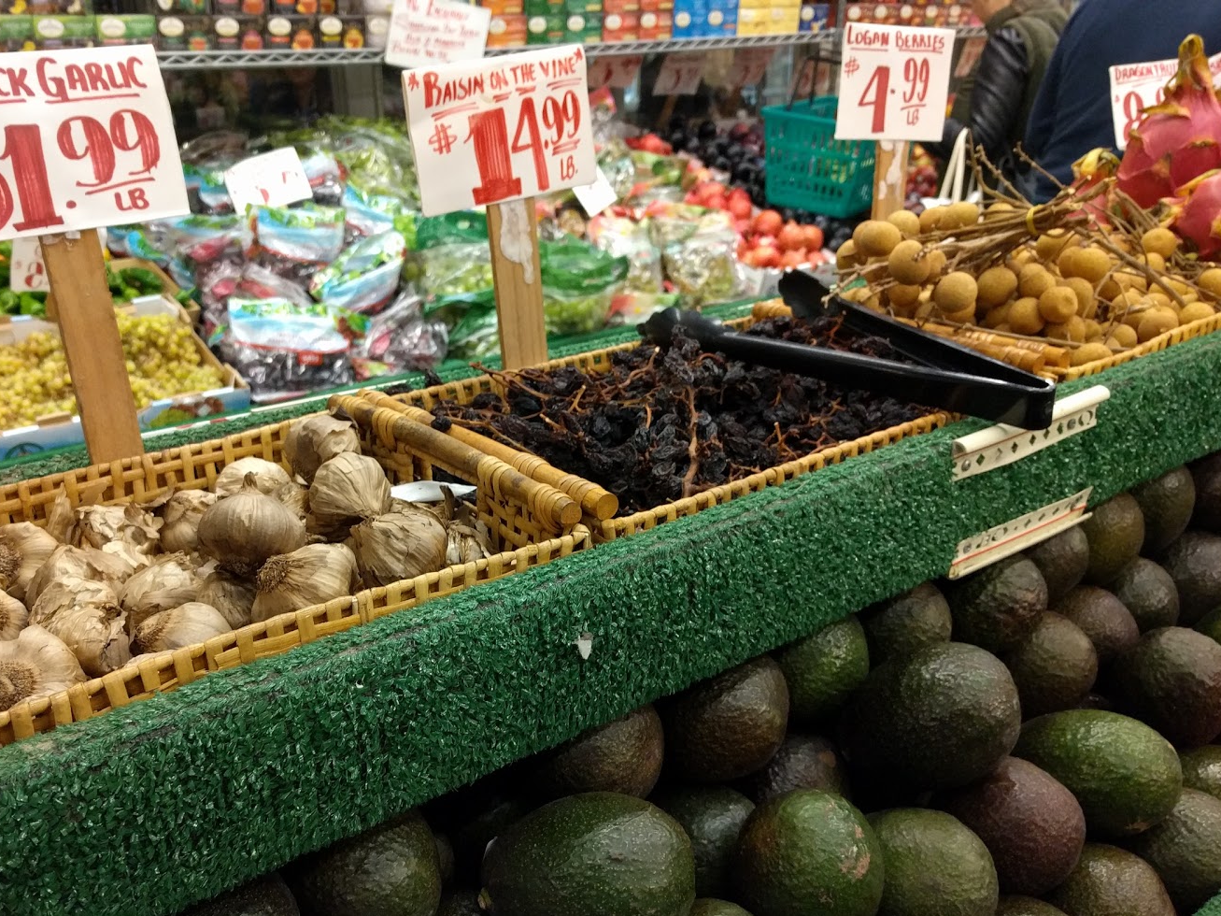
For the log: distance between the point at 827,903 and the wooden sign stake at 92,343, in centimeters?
Roughly 57.0 cm.
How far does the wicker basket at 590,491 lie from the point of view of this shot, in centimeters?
Roughly 73.5 cm.
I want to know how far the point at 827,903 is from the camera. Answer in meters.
Roughly 0.711 m.
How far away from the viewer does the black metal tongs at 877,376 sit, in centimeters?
Roughly 88.0 cm.
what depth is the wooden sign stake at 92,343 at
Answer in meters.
Roughly 0.846 m.
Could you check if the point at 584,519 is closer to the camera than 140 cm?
Yes.
